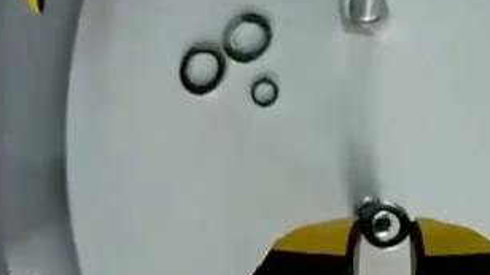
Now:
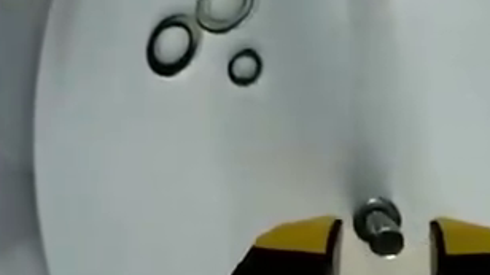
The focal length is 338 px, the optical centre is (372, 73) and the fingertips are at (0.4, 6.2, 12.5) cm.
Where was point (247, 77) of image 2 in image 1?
[266, 101]
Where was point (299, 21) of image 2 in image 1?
[310, 57]
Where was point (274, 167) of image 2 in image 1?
[287, 174]
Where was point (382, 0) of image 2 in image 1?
[377, 43]
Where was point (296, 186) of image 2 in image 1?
[304, 190]
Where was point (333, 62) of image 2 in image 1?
[335, 92]
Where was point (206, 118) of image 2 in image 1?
[229, 135]
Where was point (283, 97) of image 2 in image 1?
[296, 119]
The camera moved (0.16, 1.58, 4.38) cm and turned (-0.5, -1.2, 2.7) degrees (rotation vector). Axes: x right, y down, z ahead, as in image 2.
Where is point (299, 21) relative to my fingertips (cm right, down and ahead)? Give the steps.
Same point in image 1: (310, 57)
Lens distortion: small
With the camera's turn undone = (310, 57) rotated by (0.5, 1.2, -2.7) degrees = (317, 57)
Parallax in y = 57 − 21 = 36 px
Pixels from centre = 57 − 73 = -16 px
Depth = (focal length × move down − pixels from centre × move ahead) ÷ parallax = (338 × 1.58 − (-16) × 4.38) ÷ 36 = (534.04 − (-70.08)) ÷ 36 = 604.12 ÷ 36 = 16.8 cm
Right of the camera = (x − centre x) × depth ÷ focal length = (299 − 372) × 16.8 ÷ 338 = -3.6 cm
Down from the camera = (y − centre y) × depth ÷ focal length = (21 − 73) × 16.8 ÷ 338 = -2.6 cm
Offset = (right, down, depth) − fingertips = (-3.6, -2.6, 16.8) − (0.4, 6.2, 12.5) = (-4.0, -8.8, 4.3) cm
Between the fingers? no
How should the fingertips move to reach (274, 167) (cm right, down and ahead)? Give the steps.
Same point in image 1: (287, 174)
Lens distortion: small
With the camera's turn undone = (287, 174) rotated by (0.5, 1.2, -2.7) degrees = (299, 174)
Parallax in x = 299 − 274 = 25 px
Pixels from centre = 299 − 372 = -73 px
Depth = (focal length × move right − pixels from centre × move ahead) ÷ parallax = (338 × 0.16 − (-73) × 4.38) ÷ 25 = (54.08 − (-319.74)) ÷ 25 = 373.82 ÷ 25 = 15.0 cm
Right of the camera ≈ -4.6 cm
Down from the camera ≈ 4.4 cm
Offset = (right, down, depth) − fingertips = (-4.6, 4.4, 15.0) − (0.4, 6.2, 12.5) = (-5.0, -1.8, 2.5) cm
Between the fingers? no
